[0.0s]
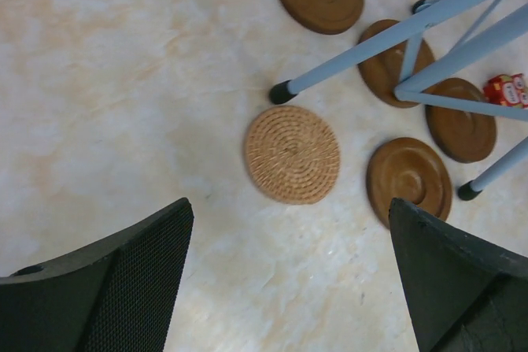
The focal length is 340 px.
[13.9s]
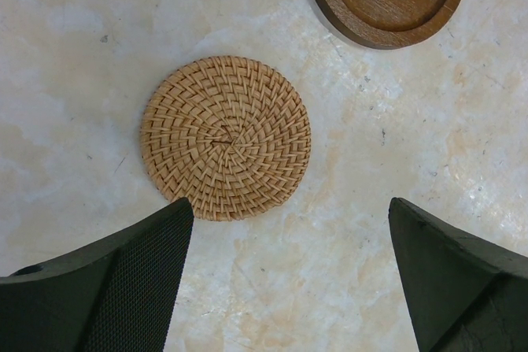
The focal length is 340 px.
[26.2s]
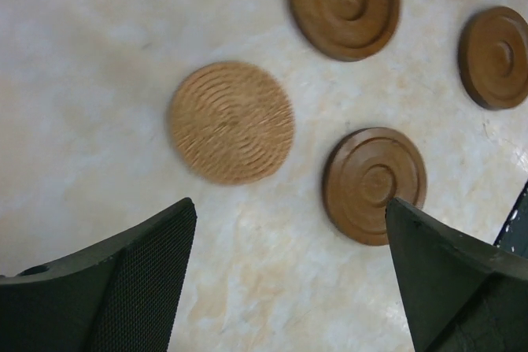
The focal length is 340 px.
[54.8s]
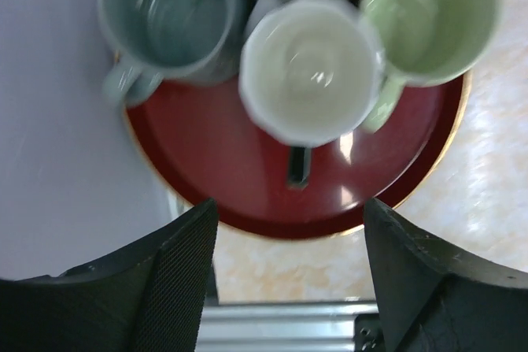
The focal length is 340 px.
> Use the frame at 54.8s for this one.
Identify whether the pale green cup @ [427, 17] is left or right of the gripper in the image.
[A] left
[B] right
[B]
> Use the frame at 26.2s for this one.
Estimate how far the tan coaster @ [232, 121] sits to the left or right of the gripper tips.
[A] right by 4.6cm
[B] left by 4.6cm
[B]
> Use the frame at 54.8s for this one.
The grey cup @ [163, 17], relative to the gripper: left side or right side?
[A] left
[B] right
[A]
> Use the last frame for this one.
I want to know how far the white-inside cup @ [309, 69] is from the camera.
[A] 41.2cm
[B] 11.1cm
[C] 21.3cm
[C]
